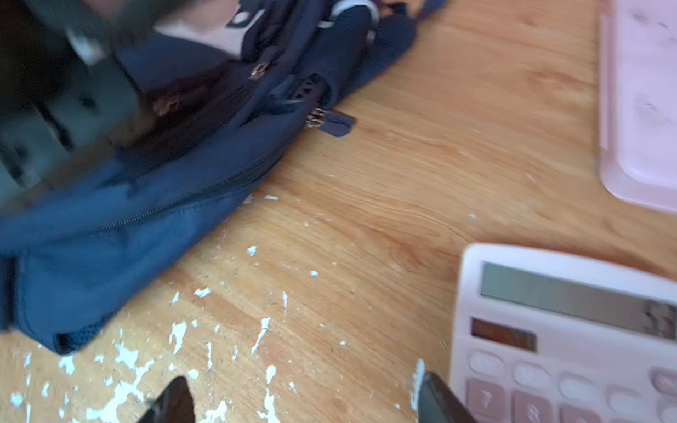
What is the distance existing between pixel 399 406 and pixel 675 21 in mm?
341

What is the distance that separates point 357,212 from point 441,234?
6.2 centimetres

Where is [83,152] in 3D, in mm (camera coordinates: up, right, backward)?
(21, -97, -130)

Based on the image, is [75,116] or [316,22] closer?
[75,116]

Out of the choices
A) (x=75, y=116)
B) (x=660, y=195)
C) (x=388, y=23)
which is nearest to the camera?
(x=75, y=116)

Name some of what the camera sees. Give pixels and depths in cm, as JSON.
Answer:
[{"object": "pink calculator", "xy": [589, 378], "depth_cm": 20.9}]

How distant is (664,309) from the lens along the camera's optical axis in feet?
0.712

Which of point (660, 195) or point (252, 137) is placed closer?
point (252, 137)

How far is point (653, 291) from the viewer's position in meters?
0.219

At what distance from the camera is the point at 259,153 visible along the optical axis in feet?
0.775

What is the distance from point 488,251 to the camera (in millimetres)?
231

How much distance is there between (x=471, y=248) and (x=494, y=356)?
56mm

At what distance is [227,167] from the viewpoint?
0.224m

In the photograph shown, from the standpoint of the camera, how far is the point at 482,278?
22.9 cm

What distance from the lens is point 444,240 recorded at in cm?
27.2

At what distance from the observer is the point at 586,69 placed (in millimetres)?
328

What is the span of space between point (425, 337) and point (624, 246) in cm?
14.5

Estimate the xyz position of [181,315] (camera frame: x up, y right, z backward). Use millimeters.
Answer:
(-68, -113, -258)
